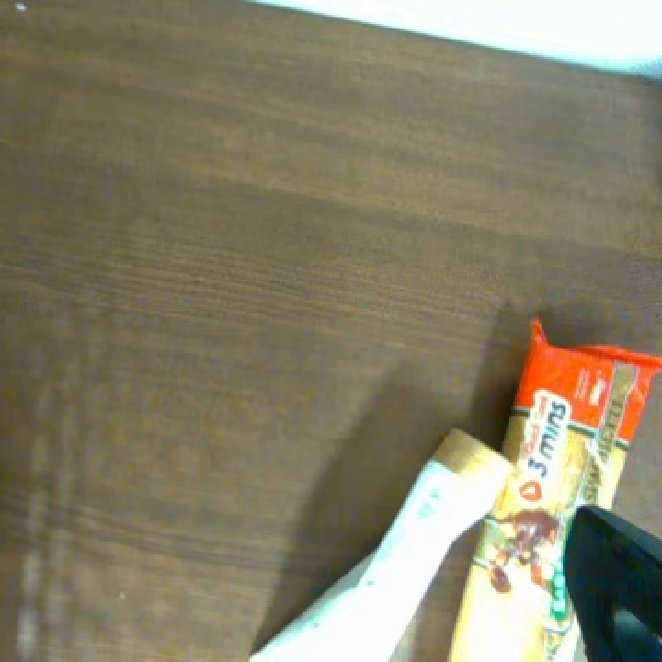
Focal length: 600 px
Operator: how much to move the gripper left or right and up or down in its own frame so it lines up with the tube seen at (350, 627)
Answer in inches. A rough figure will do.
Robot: Right: 2 in, then down: 11 in.
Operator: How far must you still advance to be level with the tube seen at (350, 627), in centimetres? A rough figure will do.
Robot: 20 cm.
